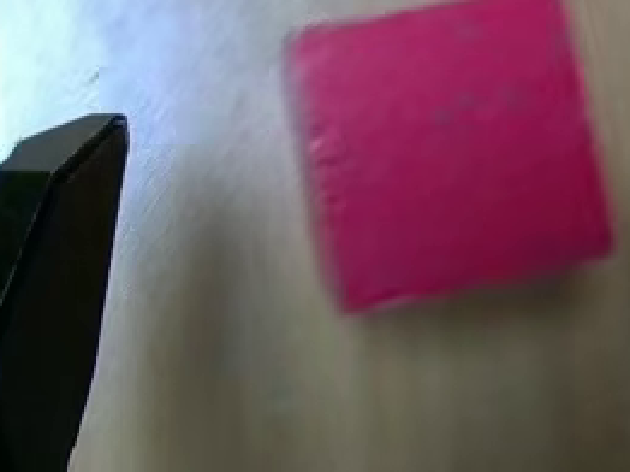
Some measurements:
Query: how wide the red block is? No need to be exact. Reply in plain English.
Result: About 37 mm across.
